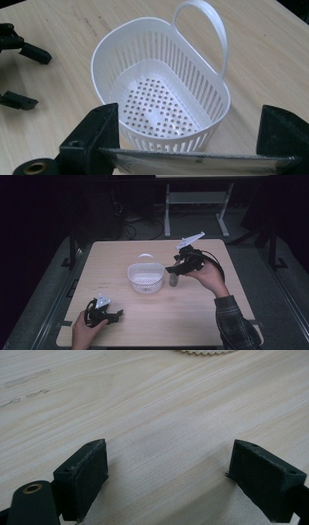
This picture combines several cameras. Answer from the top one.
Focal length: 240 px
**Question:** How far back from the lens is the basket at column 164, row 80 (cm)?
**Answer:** Approx. 35.7 centimeters.

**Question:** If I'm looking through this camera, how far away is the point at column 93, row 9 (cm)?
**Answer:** Approx. 45.9 centimeters.

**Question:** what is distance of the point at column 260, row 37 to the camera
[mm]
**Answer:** Approx. 409 millimeters.

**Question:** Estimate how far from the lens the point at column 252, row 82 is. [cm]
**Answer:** Approx. 35.8 centimeters.

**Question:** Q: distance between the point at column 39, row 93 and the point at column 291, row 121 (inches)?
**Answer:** Approx. 14.0 inches.

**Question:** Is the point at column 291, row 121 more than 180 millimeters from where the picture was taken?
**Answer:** No.

